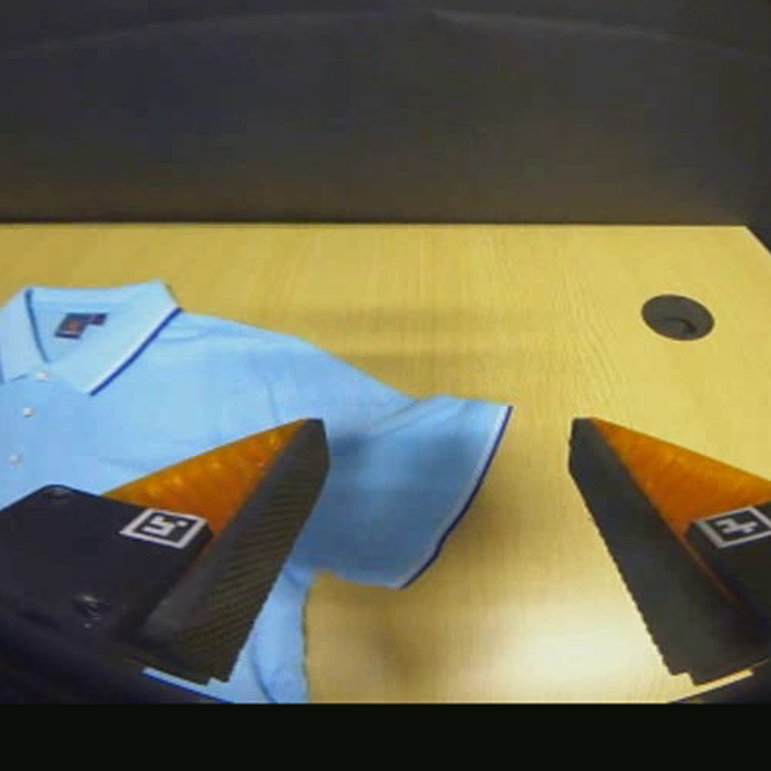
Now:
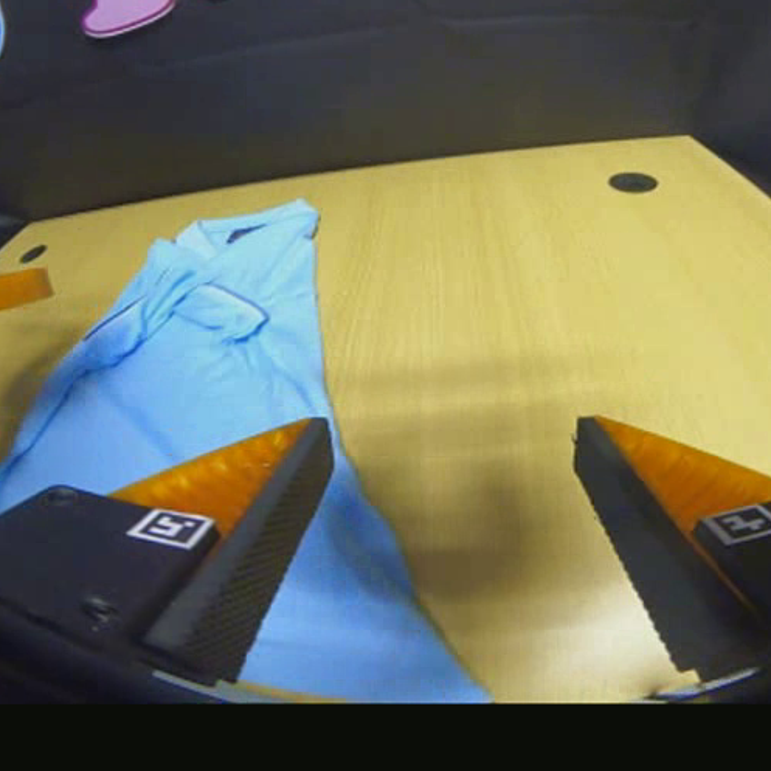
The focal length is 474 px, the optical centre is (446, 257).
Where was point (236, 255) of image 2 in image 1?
[76, 370]
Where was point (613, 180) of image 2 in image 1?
[657, 308]
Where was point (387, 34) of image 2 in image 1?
[332, 20]
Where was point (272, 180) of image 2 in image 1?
[160, 223]
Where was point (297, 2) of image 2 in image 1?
out of view
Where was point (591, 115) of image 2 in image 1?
[637, 188]
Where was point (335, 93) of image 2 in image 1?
[241, 113]
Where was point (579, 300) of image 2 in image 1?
[584, 574]
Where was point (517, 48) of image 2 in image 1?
[555, 72]
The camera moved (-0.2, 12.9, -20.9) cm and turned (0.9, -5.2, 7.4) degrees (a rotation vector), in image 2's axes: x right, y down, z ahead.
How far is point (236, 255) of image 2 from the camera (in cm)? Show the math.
Same point in image 1: (76, 370)
Lens distortion: too large to triangulate
Depth ≈ 46.8 cm
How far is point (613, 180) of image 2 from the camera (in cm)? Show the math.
Same point in image 1: (657, 308)
Lens distortion: too large to triangulate
Depth ≈ 52.4 cm
